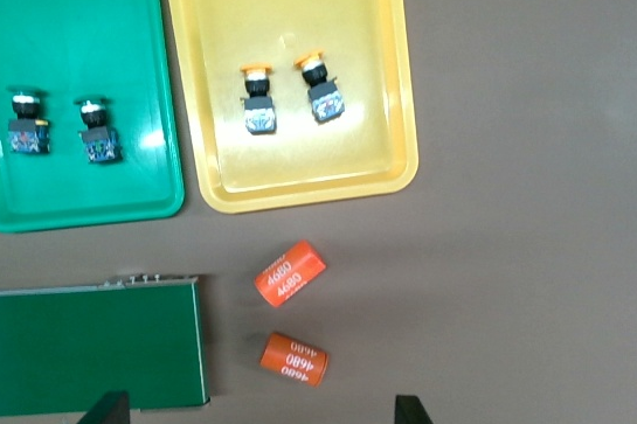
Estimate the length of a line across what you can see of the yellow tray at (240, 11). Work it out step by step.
True span ~ 26.8 cm
Edges: (183, 87), (408, 65)
Span in pixels = sqrt((408 - 183)**2 + (87 - 65)**2) = 226 px
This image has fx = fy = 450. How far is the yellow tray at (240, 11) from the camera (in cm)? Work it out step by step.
Distance from the camera = focal length * true span / span in pixels = 450 * 26.8 / 226 = 53.4 cm
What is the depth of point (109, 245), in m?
0.580
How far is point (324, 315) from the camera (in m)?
0.592
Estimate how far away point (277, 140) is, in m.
0.565
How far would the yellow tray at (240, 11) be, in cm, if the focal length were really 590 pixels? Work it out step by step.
Distance from the camera = focal length * true span / span in pixels = 590 * 26.8 / 226 = 70.0 cm
